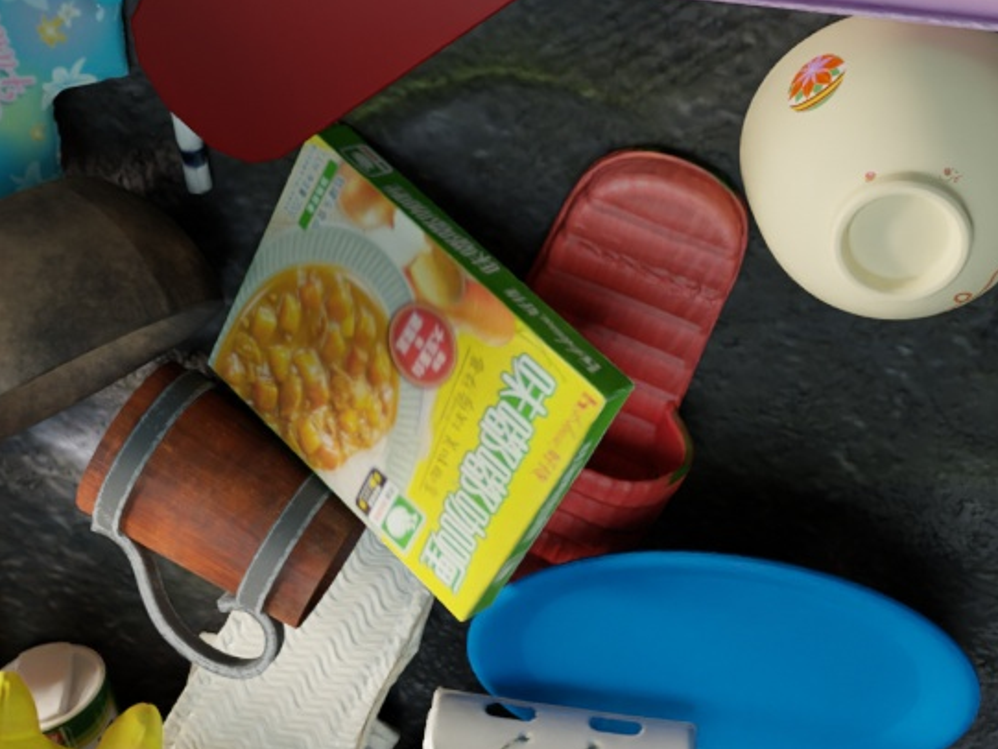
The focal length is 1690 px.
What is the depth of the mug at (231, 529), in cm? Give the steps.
Opposite edges: (109, 425), (306, 616)
Real size ≈ 12.3 cm
Size in pixels = √((306 − 109)² + (616 − 425)²) = 274 px
Depth = focal length × real size ÷ size in pixels = 1690 × 12.3 ÷ 274 = 75.9 cm
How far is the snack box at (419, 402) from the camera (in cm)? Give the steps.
Opposite edges: (262, 233), (557, 503)
Real size ≈ 16.4 cm
Size in pixels = √((557 − 262)² + (503 − 233)²) = 400 px
Depth = focal length × real size ÷ size in pixels = 1690 × 16.4 ÷ 400 = 69.3 cm
